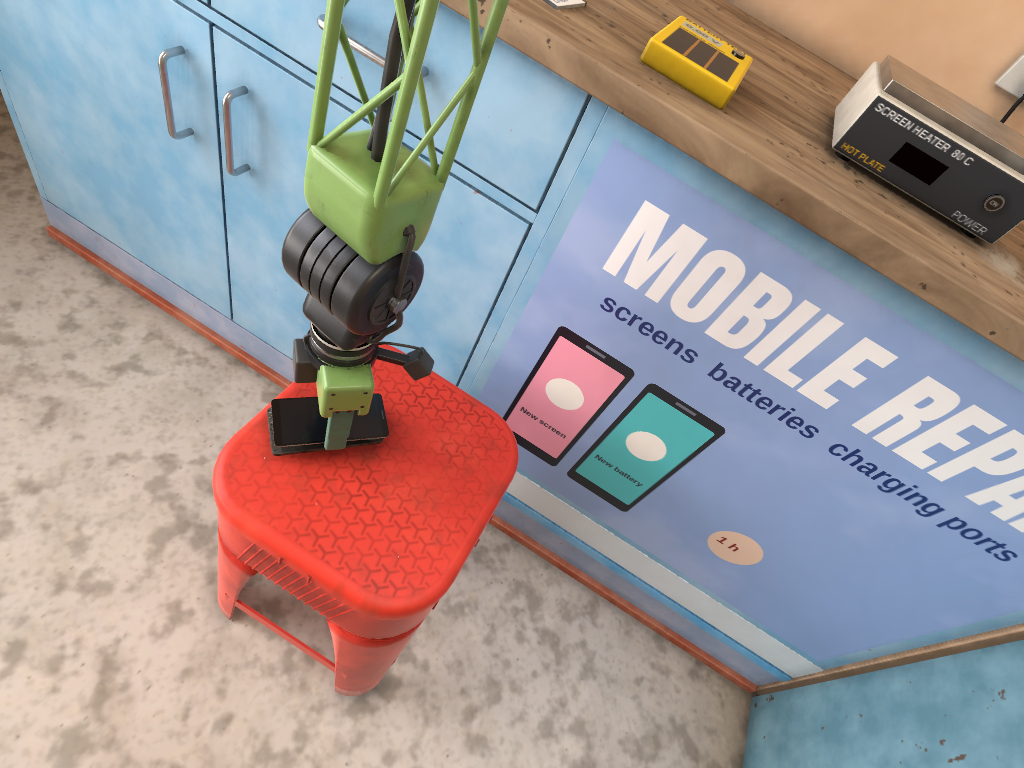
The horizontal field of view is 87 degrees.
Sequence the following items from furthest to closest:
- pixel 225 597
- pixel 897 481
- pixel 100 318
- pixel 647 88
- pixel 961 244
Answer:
pixel 100 318
pixel 225 597
pixel 897 481
pixel 961 244
pixel 647 88

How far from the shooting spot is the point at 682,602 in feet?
3.474

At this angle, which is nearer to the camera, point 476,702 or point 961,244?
point 961,244

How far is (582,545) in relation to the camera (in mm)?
1077

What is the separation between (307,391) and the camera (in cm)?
68.8

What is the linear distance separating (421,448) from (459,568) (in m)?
0.158

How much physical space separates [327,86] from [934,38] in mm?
922

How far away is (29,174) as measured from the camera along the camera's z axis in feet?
4.218

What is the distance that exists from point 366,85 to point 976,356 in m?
0.734

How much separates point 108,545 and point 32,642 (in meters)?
0.157

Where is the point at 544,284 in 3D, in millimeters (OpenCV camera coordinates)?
(43, -133, 726)

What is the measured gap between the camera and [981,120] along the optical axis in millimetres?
576

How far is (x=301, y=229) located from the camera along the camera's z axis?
1.403ft

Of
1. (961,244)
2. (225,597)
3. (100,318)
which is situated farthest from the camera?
(100,318)

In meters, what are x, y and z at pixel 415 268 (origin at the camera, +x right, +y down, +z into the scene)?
(-0.081, -0.097, 0.455)

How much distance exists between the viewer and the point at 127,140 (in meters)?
0.906

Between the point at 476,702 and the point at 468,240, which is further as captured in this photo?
the point at 476,702

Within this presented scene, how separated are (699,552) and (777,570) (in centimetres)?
12.2

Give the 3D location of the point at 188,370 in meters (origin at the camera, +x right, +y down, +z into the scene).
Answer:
(-0.678, -0.028, 1.137)

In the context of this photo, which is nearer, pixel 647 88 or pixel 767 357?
pixel 647 88

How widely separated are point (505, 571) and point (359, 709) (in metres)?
0.360

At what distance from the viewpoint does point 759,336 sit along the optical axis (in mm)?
639

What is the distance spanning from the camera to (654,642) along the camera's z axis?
1140 millimetres
